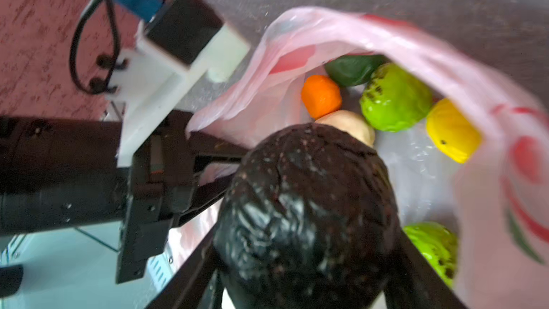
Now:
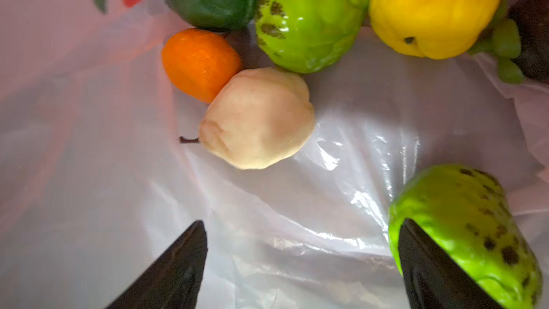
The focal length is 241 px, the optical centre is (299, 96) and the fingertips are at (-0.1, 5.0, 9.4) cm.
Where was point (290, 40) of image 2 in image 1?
[377, 107]
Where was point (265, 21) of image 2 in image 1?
[370, 92]
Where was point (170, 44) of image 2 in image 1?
[313, 79]
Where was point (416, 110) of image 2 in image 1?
[436, 184]
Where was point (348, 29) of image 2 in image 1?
[408, 118]
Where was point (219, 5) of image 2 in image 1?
[347, 69]
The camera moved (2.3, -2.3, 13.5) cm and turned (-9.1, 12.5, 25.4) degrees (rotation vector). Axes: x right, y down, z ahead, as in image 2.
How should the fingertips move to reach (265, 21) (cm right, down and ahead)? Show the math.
Match in image 1: (370, 92)
Lens distortion: small
Without the rotation = (370, 92) rotated by (9.1, -12.5, -25.4) degrees = (301, 37)
Disparity in x = 301 - 265 = 36 px
Pixels from centre = 301 - 299 = 2 px
Depth = (focal length × move right - pixels from centre × move ahead) / disparity = (241 × 2.3 - 2 × 13.5) / 36 = (554.3 - 27) / 36 = 527.3 / 36 = 14.6 cm
Right of the camera ≈ -2.1 cm
Down from the camera ≈ -4.3 cm
From the fingertips = (right, down, depth) - fingertips = (-2.1, -4.3, 14.6) - (-0.1, 5.0, 9.4) = (-2.0, -9.3, 5.2) cm
Would the fingertips close on that exact spot? no
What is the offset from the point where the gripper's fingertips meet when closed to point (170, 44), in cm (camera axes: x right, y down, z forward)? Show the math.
Match in image 1: (313, 79)
Lens distortion: small
Without the rotation = (313, 79) rotated by (9.1, -12.5, -25.4) degrees = (244, 48)
Disparity in x = 244 - 170 = 74 px
Pixels from centre = 244 - 299 = -55 px
Depth = (focal length × move right - pixels from centre × move ahead) / disparity = (241 × 2.3 - (-55) × 13.5) / 74 = (554.3 - (-742.5)) / 74 = 1296.8 / 74 = 17.5 cm
Right of the camera ≈ -9.4 cm
Down from the camera ≈ -3.6 cm
From the fingertips = (right, down, depth) - fingertips = (-9.4, -3.6, 17.5) - (-0.1, 5.0, 9.4) = (-9.3, -8.6, 8.1) cm
Would the fingertips close on that exact spot? no
